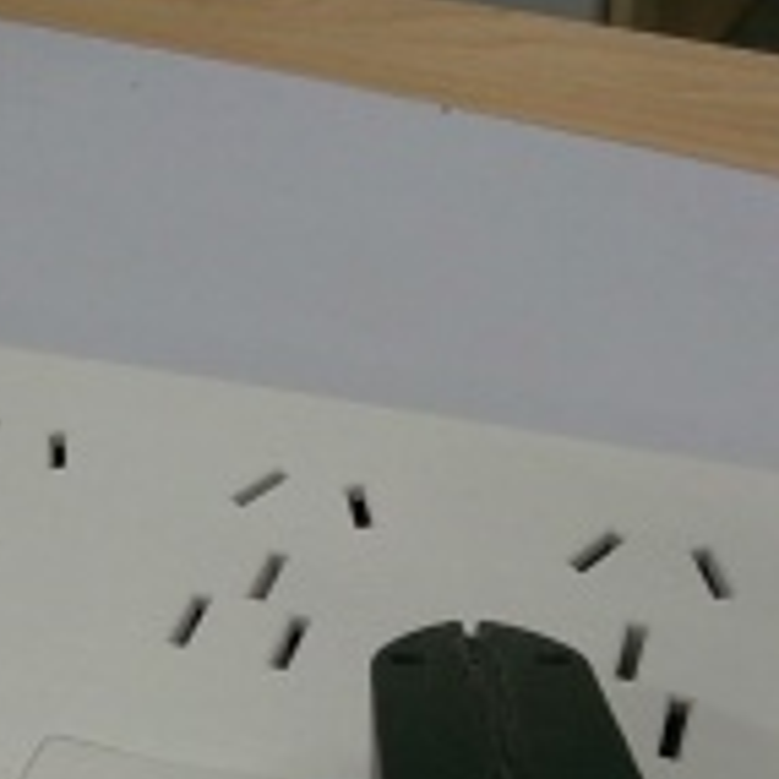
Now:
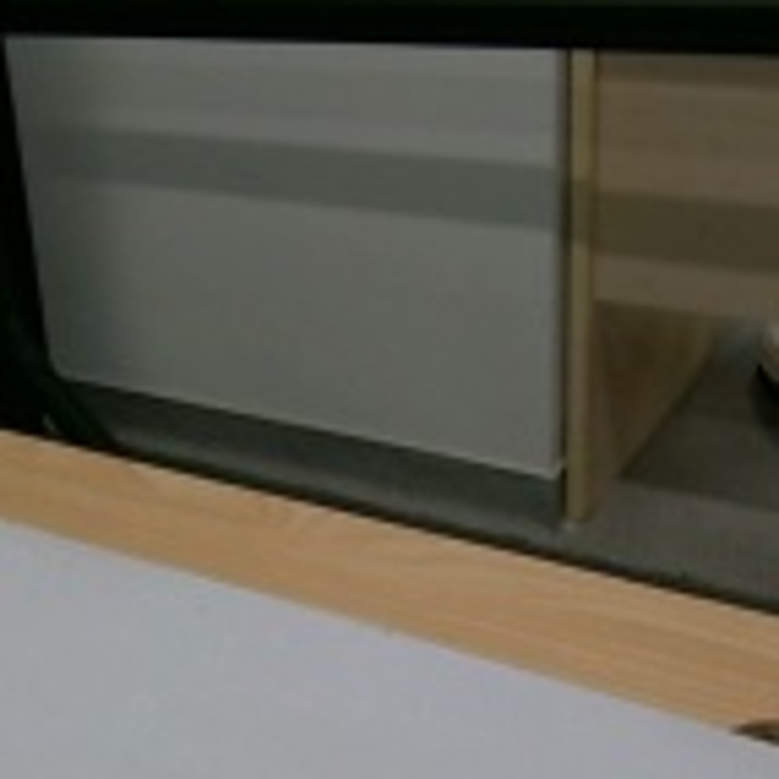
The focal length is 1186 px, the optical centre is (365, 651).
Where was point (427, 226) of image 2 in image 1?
out of view
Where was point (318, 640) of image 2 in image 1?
[329, 124]
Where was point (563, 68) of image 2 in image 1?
out of view
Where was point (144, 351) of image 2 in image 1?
out of view
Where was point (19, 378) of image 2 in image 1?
out of view
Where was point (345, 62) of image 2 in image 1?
out of view
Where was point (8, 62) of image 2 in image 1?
out of view
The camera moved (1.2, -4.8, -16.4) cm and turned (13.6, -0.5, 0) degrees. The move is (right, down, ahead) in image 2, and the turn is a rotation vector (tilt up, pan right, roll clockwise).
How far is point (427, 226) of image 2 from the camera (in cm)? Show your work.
In image 1: out of view, so can't triangulate
Estimated depth ≈ 150.5 cm
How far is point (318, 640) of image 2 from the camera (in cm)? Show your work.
In image 1: (329, 124)
Lens distortion: small
Without the rotation = (329, 124) rotated by (-13.6, 0.5, 0) degrees = (342, 434)
Disparity in y = 434 - 640 = -206 px
Pixels from centre = 434 - 651 = -217 px
Depth = (focal length × move down - pixels from centre × move ahead) / disparity = (1186 × (-4.8) - (-217) × (-16.4)) / (-206) = (-5692.8 - 3558.8) / (-206) = -9251.6 / (-206) = 44.9 cm
